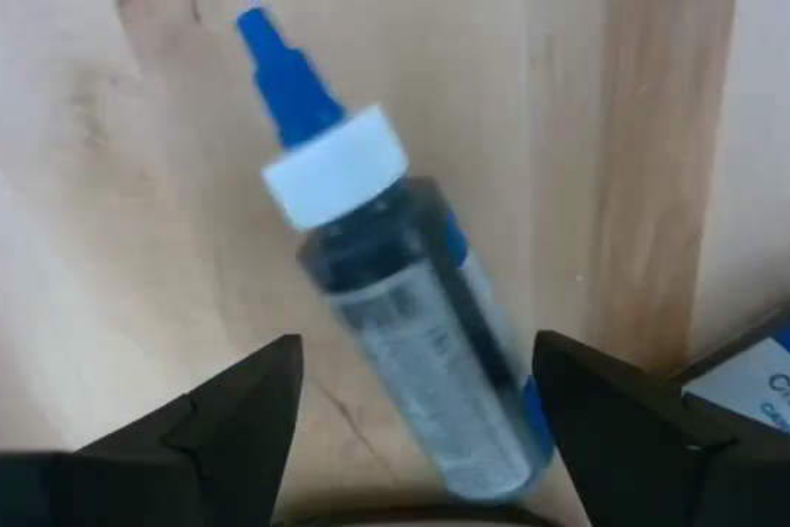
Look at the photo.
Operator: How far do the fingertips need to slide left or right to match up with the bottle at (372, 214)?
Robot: 12 millimeters left
